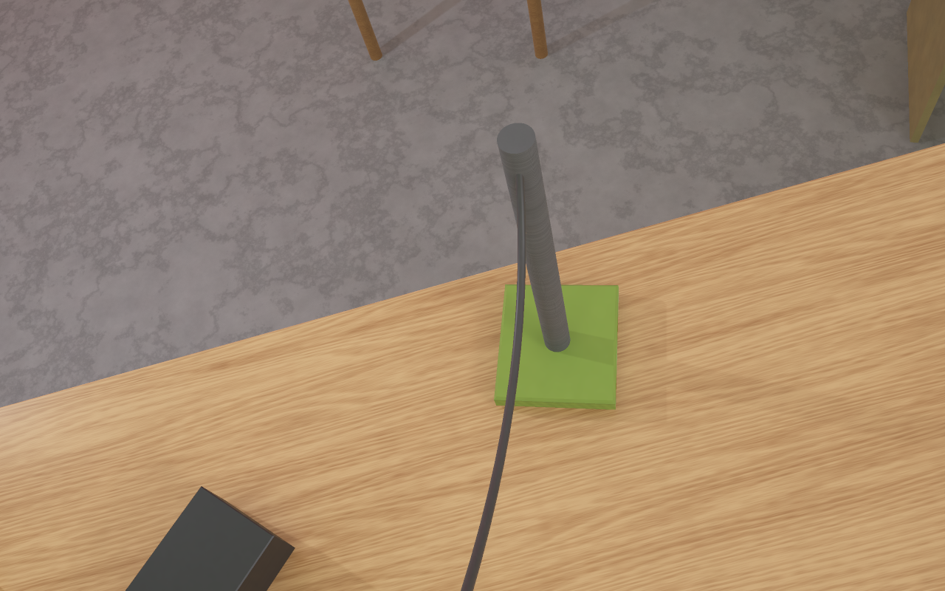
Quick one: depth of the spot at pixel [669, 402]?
22.9 in
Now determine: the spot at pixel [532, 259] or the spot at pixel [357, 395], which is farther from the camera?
The spot at pixel [357, 395]
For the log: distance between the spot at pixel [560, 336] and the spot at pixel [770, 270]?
6.7 in
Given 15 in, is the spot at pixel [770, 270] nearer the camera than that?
No
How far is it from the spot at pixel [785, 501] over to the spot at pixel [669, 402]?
3.8 in
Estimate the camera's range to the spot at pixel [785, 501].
21.2 in
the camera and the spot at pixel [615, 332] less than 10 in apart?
No
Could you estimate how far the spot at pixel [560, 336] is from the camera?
22.8 in
